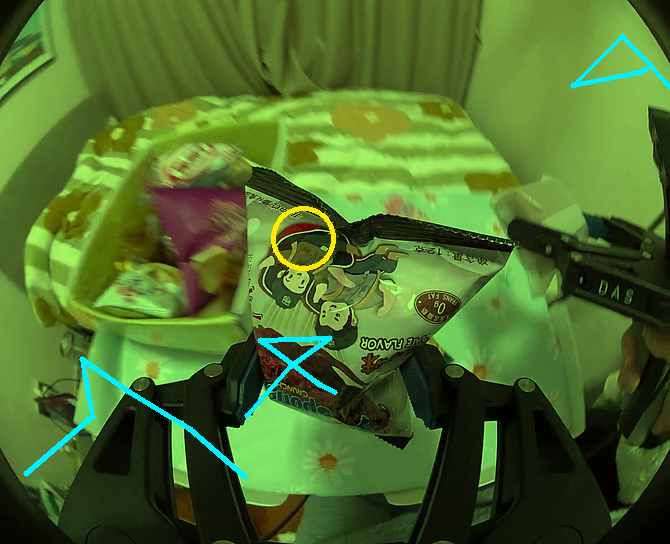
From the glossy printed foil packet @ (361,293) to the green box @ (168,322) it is 17.9 centimeters.
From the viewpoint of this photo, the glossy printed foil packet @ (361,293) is 7.7 centimeters away.
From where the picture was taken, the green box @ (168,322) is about 17.4 centimeters away.
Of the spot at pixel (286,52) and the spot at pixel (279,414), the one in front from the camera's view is the spot at pixel (279,414).
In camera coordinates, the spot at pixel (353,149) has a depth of 75.4 centimeters.
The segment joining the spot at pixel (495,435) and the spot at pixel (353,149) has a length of 78.5 centimeters.
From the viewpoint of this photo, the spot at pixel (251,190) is 8.3 centimeters away.
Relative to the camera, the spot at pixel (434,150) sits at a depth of 75.5 centimeters.
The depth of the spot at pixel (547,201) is 15.4 centimeters.
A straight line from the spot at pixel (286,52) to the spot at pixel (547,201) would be 112.5 centimeters long.
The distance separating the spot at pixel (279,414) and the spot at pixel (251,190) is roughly 23.0 centimeters.
